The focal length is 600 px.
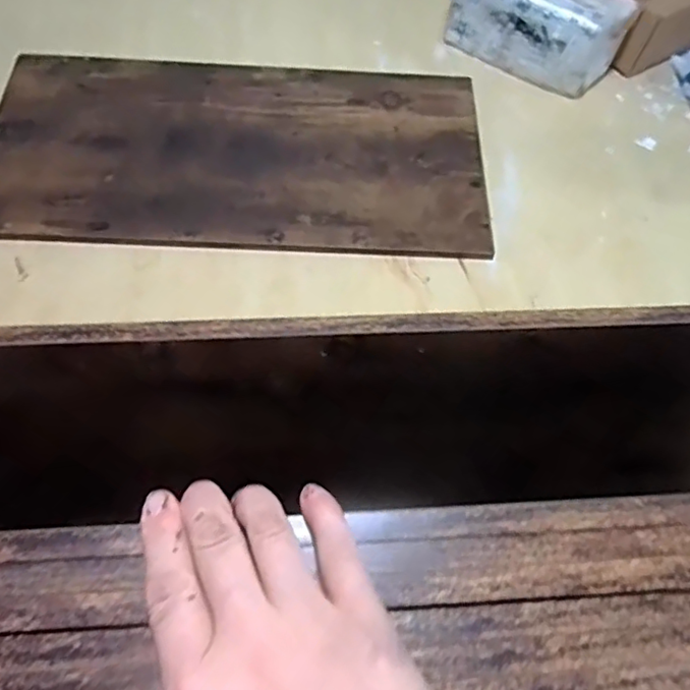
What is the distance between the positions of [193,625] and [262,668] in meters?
0.03

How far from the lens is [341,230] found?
685 millimetres

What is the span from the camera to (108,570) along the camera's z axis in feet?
0.75

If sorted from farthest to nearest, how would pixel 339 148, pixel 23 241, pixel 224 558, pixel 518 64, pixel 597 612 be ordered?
pixel 518 64, pixel 339 148, pixel 23 241, pixel 597 612, pixel 224 558

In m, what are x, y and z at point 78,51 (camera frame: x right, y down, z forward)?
(-0.358, -0.393, 0.809)

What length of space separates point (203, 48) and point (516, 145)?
1.464ft

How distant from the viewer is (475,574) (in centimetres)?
23.7

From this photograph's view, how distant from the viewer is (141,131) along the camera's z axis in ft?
2.45

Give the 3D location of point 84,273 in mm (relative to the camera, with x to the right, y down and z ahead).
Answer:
(-286, -78, 654)

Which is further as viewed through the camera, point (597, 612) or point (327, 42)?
point (327, 42)

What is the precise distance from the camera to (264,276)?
26.41 inches

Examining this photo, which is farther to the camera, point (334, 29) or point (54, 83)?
point (334, 29)

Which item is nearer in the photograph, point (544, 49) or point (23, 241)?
point (23, 241)

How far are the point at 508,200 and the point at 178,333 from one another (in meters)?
0.56

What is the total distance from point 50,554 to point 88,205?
0.55 metres

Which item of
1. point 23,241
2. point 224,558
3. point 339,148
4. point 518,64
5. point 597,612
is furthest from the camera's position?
point 518,64

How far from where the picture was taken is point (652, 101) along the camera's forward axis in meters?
0.84

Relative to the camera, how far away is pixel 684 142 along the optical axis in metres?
0.80

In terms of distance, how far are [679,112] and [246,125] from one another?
576mm

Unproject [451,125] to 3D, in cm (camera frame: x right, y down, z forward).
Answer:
(13.5, -27.8, 77.5)

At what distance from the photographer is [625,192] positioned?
30.59 inches

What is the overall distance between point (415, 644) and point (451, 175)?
60.7cm

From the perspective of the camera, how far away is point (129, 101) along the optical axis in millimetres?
765
